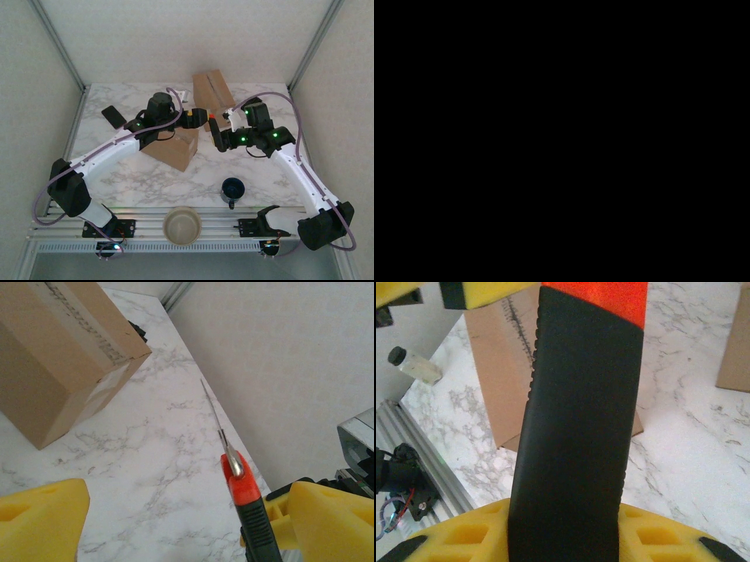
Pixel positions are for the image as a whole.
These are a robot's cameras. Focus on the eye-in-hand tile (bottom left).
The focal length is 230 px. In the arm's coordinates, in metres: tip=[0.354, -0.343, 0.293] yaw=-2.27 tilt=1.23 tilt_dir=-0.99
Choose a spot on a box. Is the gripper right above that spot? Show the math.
Box: at (56, 346)
Going straight down, the gripper lands at: (42, 546)
Error right in the picture: about -0.074 m (as if seen from straight overhead; perspective puts the point's pixel right of the landing spot)
Error up in the picture: about 0.150 m
Picture right, in the arm's axes = (cos(yaw), sin(yaw)) = (cos(-2.27), sin(-2.27)) = (-0.644, -0.765)
Picture up, in the arm's axes = (-sin(yaw), cos(yaw)) = (0.765, -0.644)
Move = error right * picture right + error up * picture up = -0.074 * (-0.644, -0.765) + 0.150 * (0.765, -0.644) = (0.162, -0.040) m
Target = tip + move = (0.354, -0.343) + (0.162, -0.040) = (0.516, -0.383) m
Length of the move = sqrt(0.162^2 + (-0.040)^2) = 0.167 m
Lined up (within 0.02 m)? 0.167 >= 0.02, so no
